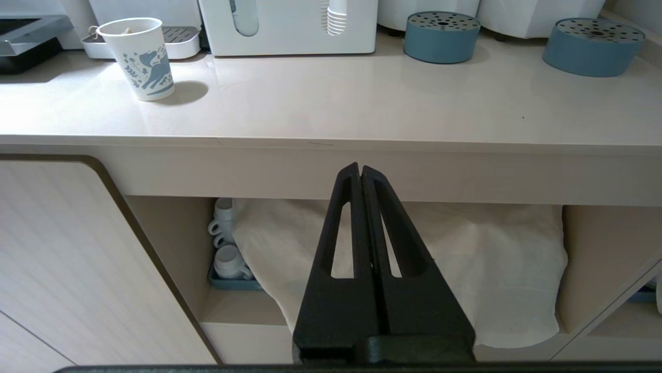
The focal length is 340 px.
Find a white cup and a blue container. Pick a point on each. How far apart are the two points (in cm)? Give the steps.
White cup: pixel (230, 268), depth: about 75.6 cm
Blue container: pixel (593, 45), depth: about 48.2 cm
Difference across the image: about 71.4 cm
Depth difference = 75.6 - 48.2 = 27.4 cm
Distance = sqrt(difference across the image^2 + depth difference^2) = sqrt(71.4^2 + 27.4^2) = 76.5 cm
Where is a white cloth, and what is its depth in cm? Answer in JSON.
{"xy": [493, 242], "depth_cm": 65.7}
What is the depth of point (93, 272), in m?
0.58
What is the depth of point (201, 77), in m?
0.51
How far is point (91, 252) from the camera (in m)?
0.54
